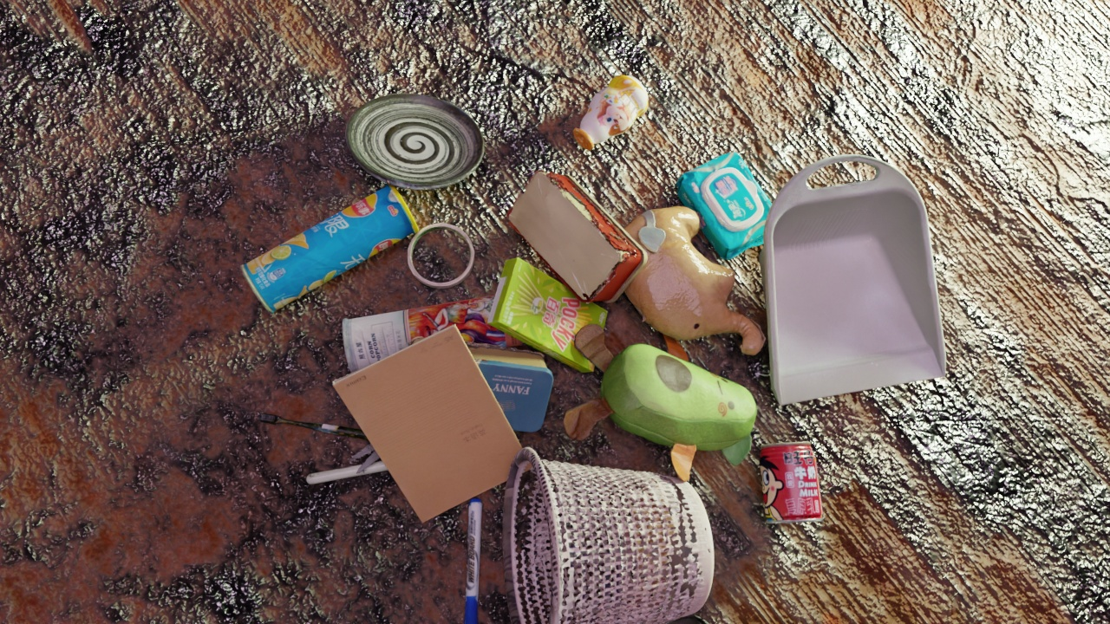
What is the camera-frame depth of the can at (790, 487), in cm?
95.8
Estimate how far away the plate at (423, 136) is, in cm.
103.5
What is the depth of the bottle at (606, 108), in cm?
106.0
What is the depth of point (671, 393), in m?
0.906
